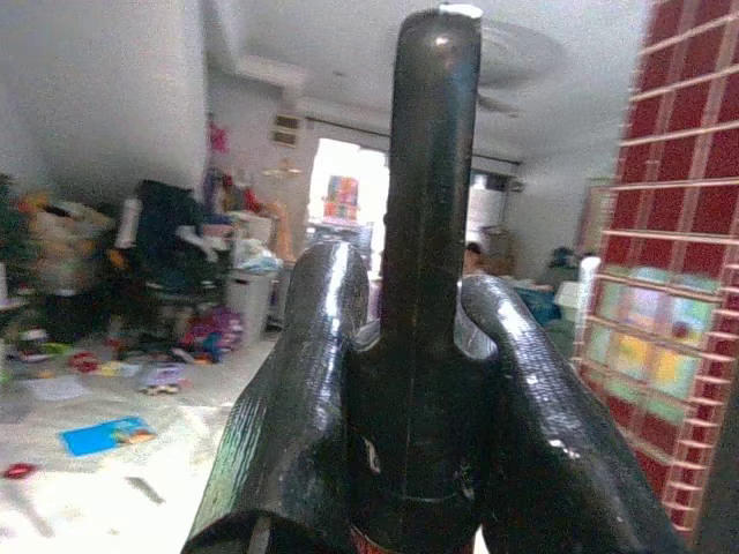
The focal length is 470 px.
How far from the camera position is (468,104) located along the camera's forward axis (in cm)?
6.2

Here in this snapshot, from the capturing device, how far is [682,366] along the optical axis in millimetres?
421

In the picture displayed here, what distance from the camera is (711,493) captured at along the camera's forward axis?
1.260 ft

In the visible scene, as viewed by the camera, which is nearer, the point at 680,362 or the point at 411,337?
the point at 411,337

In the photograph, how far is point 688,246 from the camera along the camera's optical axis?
439 millimetres

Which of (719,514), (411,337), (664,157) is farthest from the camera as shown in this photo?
(664,157)

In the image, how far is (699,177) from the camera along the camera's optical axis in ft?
1.45

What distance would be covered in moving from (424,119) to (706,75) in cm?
52.8

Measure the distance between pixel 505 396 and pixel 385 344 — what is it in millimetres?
19

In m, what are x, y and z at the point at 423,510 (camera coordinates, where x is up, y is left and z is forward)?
(-0.032, -0.007, 0.063)

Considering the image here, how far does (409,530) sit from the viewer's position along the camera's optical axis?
6.3 cm

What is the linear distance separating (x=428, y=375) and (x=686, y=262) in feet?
1.55

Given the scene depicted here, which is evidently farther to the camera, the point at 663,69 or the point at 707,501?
the point at 663,69

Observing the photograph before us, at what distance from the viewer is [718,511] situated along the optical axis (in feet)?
1.25

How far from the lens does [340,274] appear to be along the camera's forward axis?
8.5 centimetres

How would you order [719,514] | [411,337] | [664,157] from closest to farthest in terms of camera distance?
[411,337], [719,514], [664,157]

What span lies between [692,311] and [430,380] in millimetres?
458

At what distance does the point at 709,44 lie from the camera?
0.45m

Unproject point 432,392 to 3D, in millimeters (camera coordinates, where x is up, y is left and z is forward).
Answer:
(-15, -8, 61)

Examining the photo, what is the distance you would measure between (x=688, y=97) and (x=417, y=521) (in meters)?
0.55

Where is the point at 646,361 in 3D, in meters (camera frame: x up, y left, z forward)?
(-0.086, -0.268, 0.463)

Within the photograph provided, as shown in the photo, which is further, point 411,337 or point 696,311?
point 696,311

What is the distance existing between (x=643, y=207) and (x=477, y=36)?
522 millimetres
